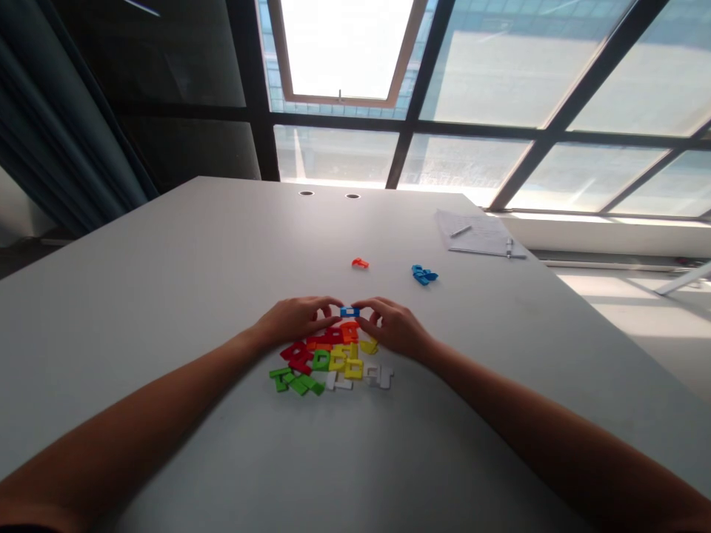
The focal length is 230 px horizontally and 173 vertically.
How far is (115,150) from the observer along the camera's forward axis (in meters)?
1.143

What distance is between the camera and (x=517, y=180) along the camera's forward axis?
64.01 inches

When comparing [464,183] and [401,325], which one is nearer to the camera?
[401,325]

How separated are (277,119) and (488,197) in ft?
5.020

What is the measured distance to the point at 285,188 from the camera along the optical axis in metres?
0.929

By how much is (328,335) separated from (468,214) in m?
0.786

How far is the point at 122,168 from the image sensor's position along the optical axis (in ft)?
3.996

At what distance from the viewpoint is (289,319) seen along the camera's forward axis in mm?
351

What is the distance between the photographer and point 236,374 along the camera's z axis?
0.304 m

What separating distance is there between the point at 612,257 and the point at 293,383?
283.1 cm

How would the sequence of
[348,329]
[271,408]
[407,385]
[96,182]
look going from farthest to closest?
[96,182], [348,329], [407,385], [271,408]

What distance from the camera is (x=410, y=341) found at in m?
0.357

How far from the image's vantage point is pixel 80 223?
4.682 ft

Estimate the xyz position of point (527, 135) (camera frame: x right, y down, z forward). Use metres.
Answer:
(0.997, -1.023, 1.439)

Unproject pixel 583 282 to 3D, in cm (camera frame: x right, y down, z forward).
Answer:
(143.9, 13.1, 159.8)

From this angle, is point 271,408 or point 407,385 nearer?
point 271,408

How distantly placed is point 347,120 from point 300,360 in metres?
1.535

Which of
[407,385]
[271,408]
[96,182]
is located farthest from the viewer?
[96,182]

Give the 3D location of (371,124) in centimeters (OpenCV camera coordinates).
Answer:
(7.9, -102.8, 126.3)

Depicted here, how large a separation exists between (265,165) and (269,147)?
0.154 meters

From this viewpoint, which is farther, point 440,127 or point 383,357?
point 440,127

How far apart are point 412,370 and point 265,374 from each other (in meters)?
0.217

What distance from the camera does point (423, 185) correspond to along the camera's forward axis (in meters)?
1.626
